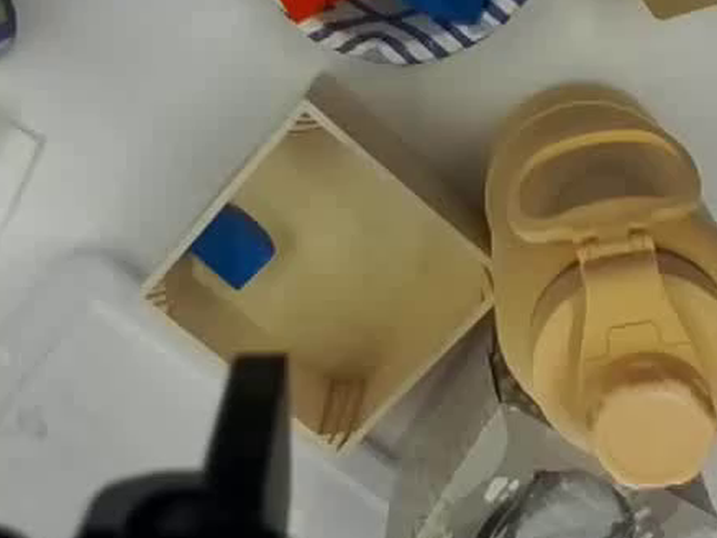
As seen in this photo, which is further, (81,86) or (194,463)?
(194,463)

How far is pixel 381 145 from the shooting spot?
22.57 inches

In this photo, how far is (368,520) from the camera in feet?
2.231

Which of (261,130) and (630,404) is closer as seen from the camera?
(630,404)

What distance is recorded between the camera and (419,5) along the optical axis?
21.68 inches

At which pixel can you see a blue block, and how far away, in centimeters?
(232, 246), 62.0 centimeters

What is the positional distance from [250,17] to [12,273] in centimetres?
19.2

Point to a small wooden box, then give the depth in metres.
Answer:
(376, 284), 0.632 metres

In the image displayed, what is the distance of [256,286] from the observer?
2.096 feet

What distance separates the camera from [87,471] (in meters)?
0.664

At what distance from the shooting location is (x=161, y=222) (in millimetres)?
635

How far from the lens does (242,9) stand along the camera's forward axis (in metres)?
0.592

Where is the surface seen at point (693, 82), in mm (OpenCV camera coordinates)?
(164, -91, 587)

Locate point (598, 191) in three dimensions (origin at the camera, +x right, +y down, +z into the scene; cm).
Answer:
(8.1, -2.6, 40.4)

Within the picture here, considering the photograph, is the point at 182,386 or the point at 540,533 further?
the point at 182,386

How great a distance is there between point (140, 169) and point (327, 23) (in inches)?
5.10

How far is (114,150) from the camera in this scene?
0.623 metres

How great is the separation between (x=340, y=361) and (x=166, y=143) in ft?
0.486

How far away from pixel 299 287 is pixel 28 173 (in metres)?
0.153
